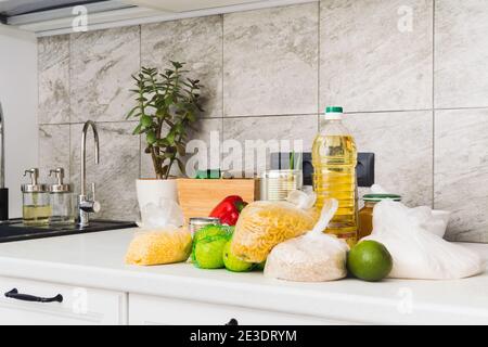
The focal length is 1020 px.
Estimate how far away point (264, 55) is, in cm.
275.7
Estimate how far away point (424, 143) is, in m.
2.51
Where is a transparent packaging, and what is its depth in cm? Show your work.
Location: (336, 175)
Opposite edges: (329, 113), (349, 244)
Size in the image = sqrt((349 - 329)^2 + (244 - 113)^2) = 133 px
Real size ≈ 28.7 cm
Distance = focal length * real size / size in the image = 1020 * 28.7 / 133 = 220.1 cm
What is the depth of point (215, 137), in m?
2.86
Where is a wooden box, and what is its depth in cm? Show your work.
Location: (213, 193)
Opposite edges: (178, 198), (258, 185)
Size in the image = sqrt((258 - 178)^2 + (198 - 185)^2) = 81 px
Real size ≈ 20.6 cm
Distance = focal length * real size / size in the image = 1020 * 20.6 / 81 = 259.4 cm
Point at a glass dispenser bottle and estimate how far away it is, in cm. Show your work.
Location: (35, 201)
Opposite edges: (31, 168), (37, 226)
Size in the image = sqrt((37 - 31)^2 + (226 - 168)^2) = 58 px
Real size ≈ 16.3 cm
Distance = focal length * real size / size in the image = 1020 * 16.3 / 58 = 286.7 cm
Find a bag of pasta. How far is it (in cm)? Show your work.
Location: (271, 225)
Opposite edges: (231, 248), (315, 200)
Size in the image = sqrt((315 - 231)^2 + (248 - 200)^2) = 97 px
Real size ≈ 19.0 cm
Distance = focal length * real size / size in the image = 1020 * 19.0 / 97 = 199.8 cm
